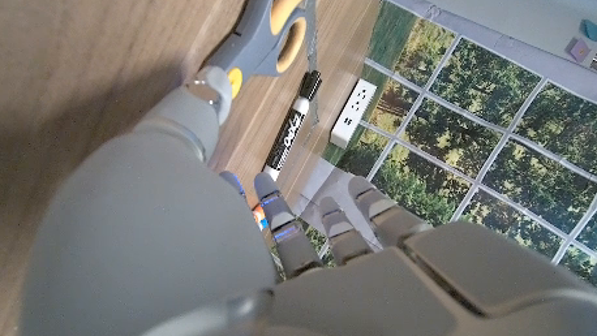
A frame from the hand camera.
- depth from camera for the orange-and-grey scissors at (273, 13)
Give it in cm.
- 17.5 centimeters
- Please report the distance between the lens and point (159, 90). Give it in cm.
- 12.9 centimeters
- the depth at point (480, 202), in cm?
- 67.7 centimeters
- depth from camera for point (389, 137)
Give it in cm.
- 74.9 centimeters
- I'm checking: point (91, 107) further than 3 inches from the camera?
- yes
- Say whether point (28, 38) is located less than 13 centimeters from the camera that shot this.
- yes
